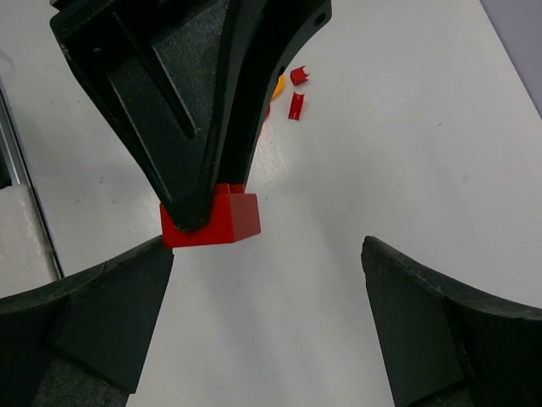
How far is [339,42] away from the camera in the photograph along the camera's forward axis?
0.484 metres

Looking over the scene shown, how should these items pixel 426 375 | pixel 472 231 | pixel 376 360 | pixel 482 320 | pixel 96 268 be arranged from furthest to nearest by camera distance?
pixel 472 231
pixel 376 360
pixel 96 268
pixel 426 375
pixel 482 320

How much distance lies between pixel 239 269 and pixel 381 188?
8.69 inches

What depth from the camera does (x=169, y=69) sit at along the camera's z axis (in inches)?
4.83

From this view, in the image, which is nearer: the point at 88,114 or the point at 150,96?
the point at 150,96

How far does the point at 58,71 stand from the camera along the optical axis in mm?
464

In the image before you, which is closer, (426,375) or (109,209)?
(426,375)

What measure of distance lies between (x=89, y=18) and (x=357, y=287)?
1.331ft

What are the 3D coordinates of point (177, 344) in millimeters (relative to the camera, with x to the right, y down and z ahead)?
(-127, 181, 418)

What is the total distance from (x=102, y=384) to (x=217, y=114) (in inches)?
3.61

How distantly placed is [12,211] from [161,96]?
434mm

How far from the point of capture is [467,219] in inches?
17.89

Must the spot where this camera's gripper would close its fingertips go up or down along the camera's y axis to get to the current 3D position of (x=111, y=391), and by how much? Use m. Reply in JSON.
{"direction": "down", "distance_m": 0.037}

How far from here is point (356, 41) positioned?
1.594 feet

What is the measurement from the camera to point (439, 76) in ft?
1.584

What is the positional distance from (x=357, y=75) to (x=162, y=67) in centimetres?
41.1

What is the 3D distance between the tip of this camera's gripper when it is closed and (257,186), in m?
0.305

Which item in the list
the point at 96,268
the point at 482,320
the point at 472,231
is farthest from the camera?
the point at 472,231

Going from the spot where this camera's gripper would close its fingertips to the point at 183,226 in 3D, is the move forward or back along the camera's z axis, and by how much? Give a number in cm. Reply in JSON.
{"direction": "back", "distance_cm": 2.1}

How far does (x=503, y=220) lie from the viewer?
1.497 feet

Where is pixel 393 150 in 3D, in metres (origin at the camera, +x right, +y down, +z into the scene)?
(0.162, -0.072, 0.464)

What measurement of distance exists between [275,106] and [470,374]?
0.438 metres

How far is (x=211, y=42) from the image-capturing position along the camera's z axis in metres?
0.119

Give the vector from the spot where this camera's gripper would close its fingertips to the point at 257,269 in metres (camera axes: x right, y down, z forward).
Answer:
(-0.021, 0.070, 0.286)

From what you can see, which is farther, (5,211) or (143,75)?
(5,211)

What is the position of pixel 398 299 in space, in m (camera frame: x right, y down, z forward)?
(0.038, 0.031, 0.103)

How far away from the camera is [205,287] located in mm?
430
